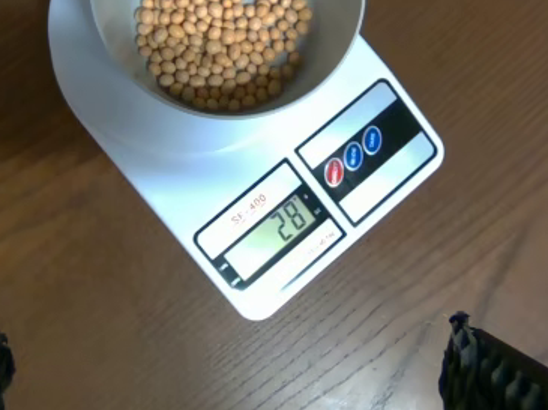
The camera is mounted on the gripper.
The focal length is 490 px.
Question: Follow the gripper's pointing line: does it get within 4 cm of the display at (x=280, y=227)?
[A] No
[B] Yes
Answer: [A]

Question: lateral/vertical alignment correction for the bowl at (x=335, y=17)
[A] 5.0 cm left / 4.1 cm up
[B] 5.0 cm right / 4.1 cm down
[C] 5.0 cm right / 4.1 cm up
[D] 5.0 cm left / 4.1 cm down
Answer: [C]

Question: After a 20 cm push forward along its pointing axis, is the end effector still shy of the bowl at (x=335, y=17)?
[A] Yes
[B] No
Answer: [B]

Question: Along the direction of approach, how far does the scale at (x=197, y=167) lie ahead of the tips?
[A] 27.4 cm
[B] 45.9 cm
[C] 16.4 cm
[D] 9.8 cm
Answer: [C]

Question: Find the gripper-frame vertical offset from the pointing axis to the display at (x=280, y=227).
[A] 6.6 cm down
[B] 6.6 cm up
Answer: [A]

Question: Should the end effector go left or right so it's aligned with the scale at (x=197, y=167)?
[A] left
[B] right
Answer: [A]

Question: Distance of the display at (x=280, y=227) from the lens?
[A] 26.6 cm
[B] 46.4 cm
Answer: [A]

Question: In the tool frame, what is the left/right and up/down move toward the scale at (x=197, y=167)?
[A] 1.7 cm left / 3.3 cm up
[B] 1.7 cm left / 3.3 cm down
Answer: [B]

